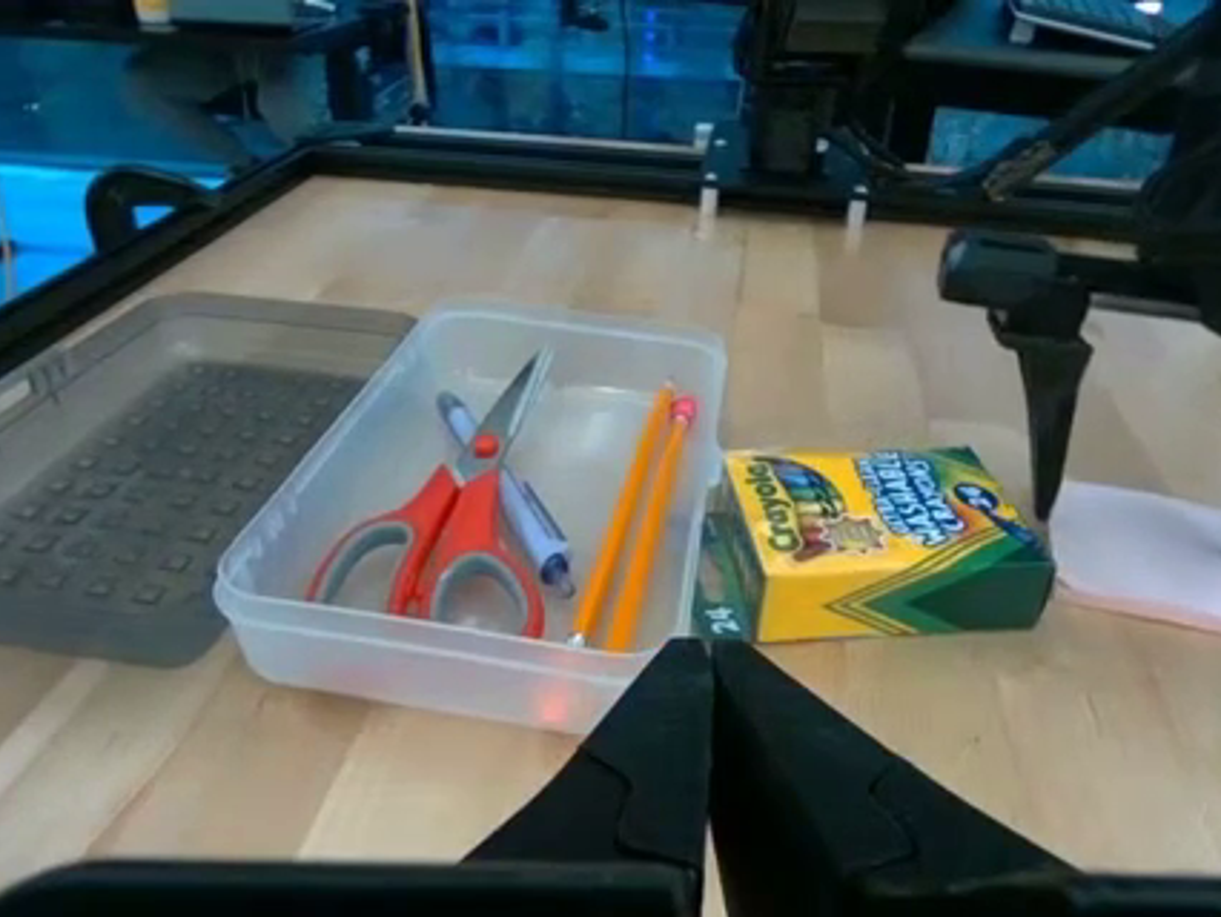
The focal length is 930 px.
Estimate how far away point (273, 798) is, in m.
0.243
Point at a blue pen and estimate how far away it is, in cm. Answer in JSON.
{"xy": [540, 534], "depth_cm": 31.5}
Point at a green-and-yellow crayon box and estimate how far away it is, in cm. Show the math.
Position in the image: (872, 543)
Endpoints: (702, 546), (1043, 542)
Size in pixels = √((1043 − 702)² + (546 − 542)²) = 341 px
True size ≈ 11.3 cm
Depth = focal length × true size / size in pixels = 930 × 11.3 / 341 = 30.8 cm
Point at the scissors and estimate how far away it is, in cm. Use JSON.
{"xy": [445, 525], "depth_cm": 32.6}
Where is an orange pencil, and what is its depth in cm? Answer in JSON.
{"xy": [629, 603], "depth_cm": 29.8}
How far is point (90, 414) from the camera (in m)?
0.400
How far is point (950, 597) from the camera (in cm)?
30.0
